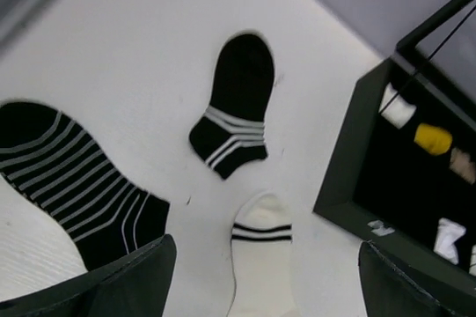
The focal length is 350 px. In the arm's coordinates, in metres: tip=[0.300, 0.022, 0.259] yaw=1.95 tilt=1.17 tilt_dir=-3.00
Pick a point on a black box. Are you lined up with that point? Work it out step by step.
Black box: pixel (388, 191)
Where the gripper would land if it went straight down: (161, 269)
Gap right in the image ≈ 0.295 m
Gap up in the image ≈ 0.118 m
Image right, in the arm's axes = (cos(yaw), sin(yaw)) = (cos(1.95), sin(1.95)) = (-0.370, 0.929)
Image up, in the arm's axes = (-sin(yaw), cos(yaw)) = (-0.929, -0.370)
Move = gap right × image right + gap up × image up = 0.295 × (-0.370, 0.929) + 0.118 × (-0.929, -0.370) = (-0.219, 0.230) m
Target = tip + move = (0.300, 0.022) + (-0.219, 0.230) = (0.081, 0.252) m
Length of the move = √((-0.219)² + 0.230²) = 0.318 m
Lined up (within 0.02 m)? 0.318 ≥ 0.02, so no
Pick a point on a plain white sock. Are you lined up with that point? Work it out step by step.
Plain white sock: pixel (262, 313)
Where the gripper would land if it went straight down: (161, 269)
Gap right in the image ≈ 0.120 m
Gap up in the image ≈ -0.048 m
Image right, in the arm's axes = (cos(yaw), sin(yaw)) = (cos(1.95), sin(1.95)) = (-0.370, 0.929)
Image up, in the arm's axes = (-sin(yaw), cos(yaw)) = (-0.929, -0.370)
Move = gap right × image right + gap up × image up = 0.120 × (-0.370, 0.929) + (-0.048) × (-0.929, -0.370) = (0.000, 0.129) m
Target = tip + move = (0.300, 0.022) + (0.000, 0.129) = (0.300, 0.151) m
Length of the move = √(0.000² + 0.129²) = 0.129 m
Lined up (within 0.02 m)? 0.129 ≥ 0.02, so no
